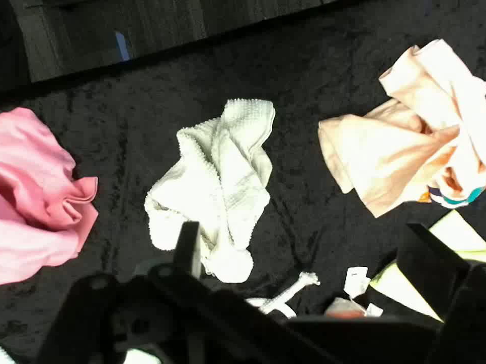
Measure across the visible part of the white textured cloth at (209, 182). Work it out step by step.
Actual size ~ 13.0 cm
Opposite edges: (167, 172), (268, 197)
Size in pixels = sqrt((268 - 167)**2 + (197 - 172)**2) = 104 px
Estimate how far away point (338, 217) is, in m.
0.53
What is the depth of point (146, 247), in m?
0.52
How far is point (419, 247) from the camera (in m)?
0.14
